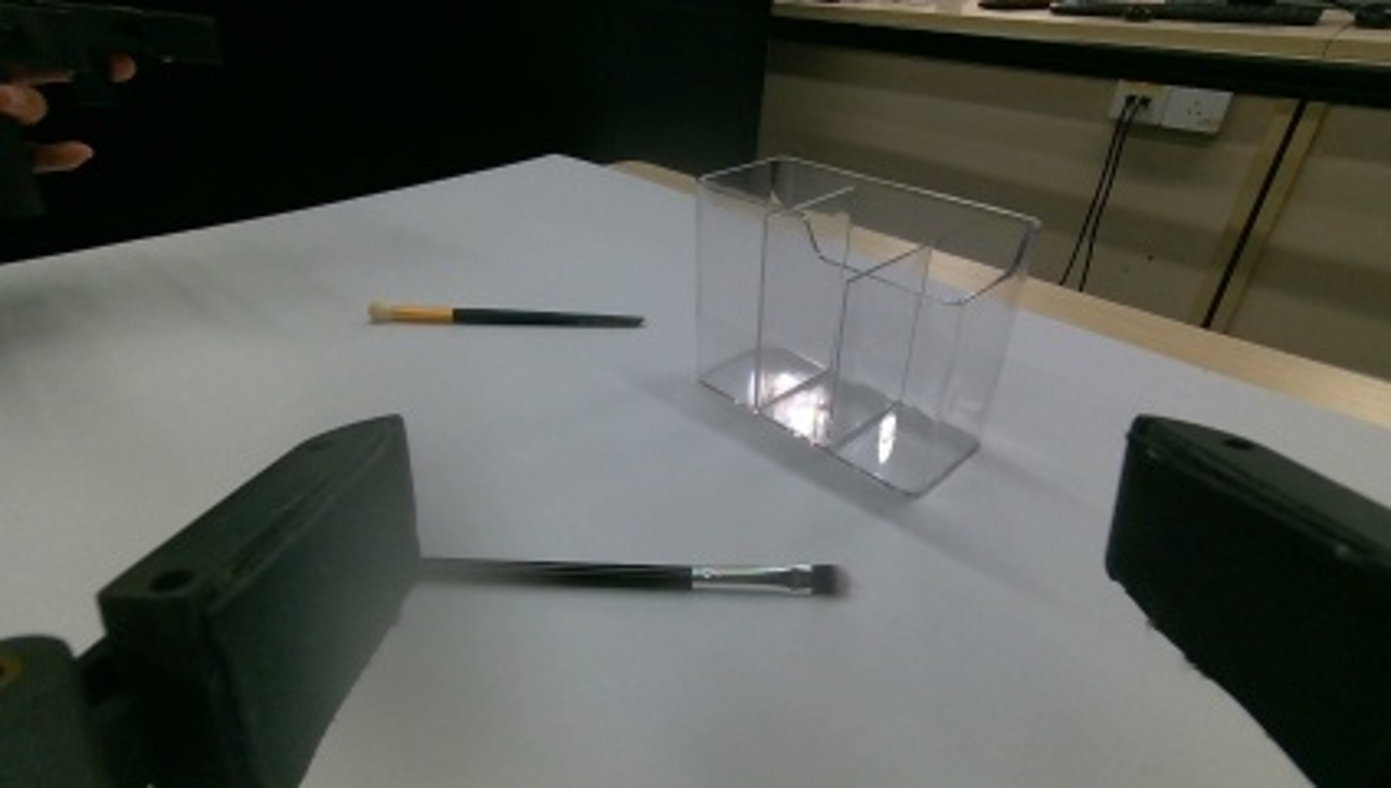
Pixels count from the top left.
- Distance (the black brush at 657,576, the organiser at 857,316): 11.7 centimetres
- width (the organiser at 857,316): 13.2 centimetres
- sensor-to-black brush at 657,576 distance: 24.1 centimetres
- camera range to the organiser at 857,316: 26.2 centimetres
